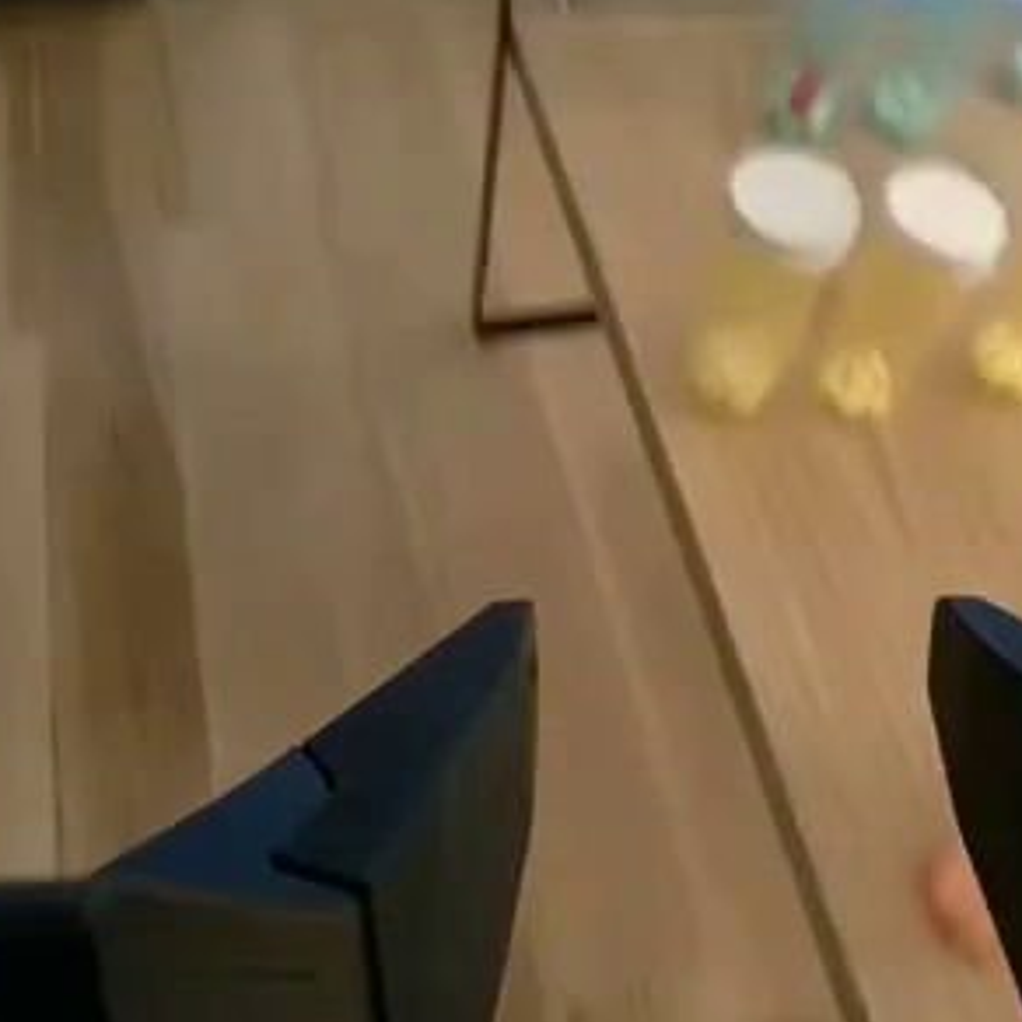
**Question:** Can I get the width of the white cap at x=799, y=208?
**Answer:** Somewhere near 2.8 centimetres.

